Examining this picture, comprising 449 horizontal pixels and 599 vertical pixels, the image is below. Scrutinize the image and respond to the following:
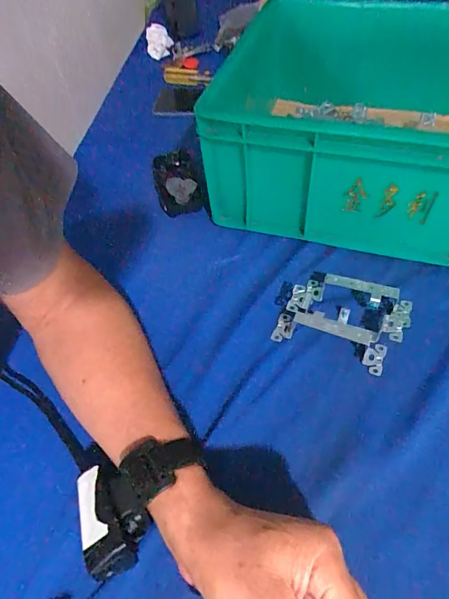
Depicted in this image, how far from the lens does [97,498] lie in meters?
0.29

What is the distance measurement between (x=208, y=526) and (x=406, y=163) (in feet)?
1.07

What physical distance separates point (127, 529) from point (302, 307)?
0.24 m

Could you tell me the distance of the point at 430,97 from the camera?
2.350 ft

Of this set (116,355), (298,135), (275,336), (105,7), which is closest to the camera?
(116,355)

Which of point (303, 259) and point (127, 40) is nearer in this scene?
point (303, 259)

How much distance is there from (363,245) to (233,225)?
155 millimetres

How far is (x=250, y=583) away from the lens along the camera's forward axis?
0.717 ft

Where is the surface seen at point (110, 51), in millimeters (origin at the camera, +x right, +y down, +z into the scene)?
(-304, -662, 1083)

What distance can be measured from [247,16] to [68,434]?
70.6 cm

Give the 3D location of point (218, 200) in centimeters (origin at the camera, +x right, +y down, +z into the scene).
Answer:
(-0.7, -11.8, 48.4)

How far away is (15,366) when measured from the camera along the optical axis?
368 mm

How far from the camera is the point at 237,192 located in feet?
1.52

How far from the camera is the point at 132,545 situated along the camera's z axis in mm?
273

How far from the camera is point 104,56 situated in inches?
42.40

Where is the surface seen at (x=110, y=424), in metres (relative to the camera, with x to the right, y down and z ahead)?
(-0.087, 0.095, 0.308)

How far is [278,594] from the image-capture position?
21.5 centimetres

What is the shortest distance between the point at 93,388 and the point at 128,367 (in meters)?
0.03

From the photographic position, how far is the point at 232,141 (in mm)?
399

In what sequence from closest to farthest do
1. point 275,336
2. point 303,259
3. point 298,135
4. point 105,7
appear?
point 298,135
point 275,336
point 303,259
point 105,7

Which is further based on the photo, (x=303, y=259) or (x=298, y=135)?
(x=303, y=259)

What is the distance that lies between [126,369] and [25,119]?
0.20 meters
